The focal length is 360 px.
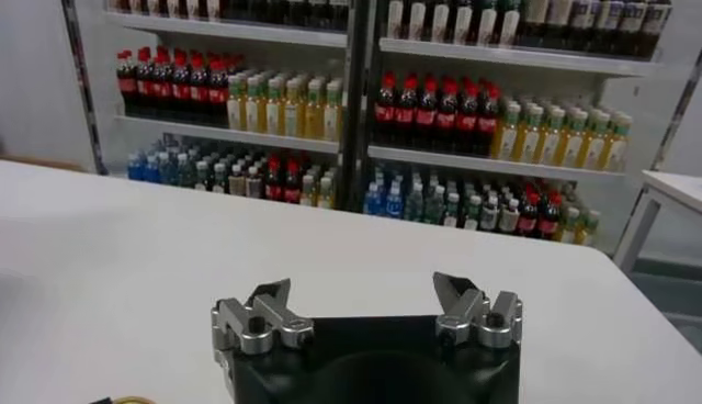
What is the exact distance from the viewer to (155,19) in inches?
48.02

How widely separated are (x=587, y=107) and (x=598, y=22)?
30.0 cm

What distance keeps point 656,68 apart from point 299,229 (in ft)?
4.125

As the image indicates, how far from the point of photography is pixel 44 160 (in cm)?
223.5

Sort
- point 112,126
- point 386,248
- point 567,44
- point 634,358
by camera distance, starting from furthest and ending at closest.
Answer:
point 112,126 → point 567,44 → point 386,248 → point 634,358

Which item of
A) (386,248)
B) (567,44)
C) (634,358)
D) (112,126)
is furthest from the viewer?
(112,126)

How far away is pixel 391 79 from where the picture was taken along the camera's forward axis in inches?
48.13

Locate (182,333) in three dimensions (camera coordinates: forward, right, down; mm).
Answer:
(359, -170, 124)

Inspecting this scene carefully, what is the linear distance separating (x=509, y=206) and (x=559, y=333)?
0.977 m

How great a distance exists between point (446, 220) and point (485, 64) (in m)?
0.627

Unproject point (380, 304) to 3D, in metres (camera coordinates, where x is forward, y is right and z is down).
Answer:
(0.422, 0.031, 0.111)

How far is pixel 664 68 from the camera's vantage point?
1094 millimetres

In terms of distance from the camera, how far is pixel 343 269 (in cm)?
47.4

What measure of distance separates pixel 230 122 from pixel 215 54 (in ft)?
0.943

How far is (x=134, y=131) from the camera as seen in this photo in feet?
4.975

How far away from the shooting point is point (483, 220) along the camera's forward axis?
133.1cm

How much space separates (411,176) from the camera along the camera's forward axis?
1460mm

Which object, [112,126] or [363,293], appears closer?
[363,293]

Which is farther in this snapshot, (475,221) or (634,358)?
(475,221)

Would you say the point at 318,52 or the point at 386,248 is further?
the point at 318,52

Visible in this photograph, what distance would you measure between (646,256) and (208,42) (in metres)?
2.486

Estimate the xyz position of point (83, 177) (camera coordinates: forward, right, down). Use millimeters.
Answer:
(657, -493, -58)

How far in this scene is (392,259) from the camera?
1.654 ft
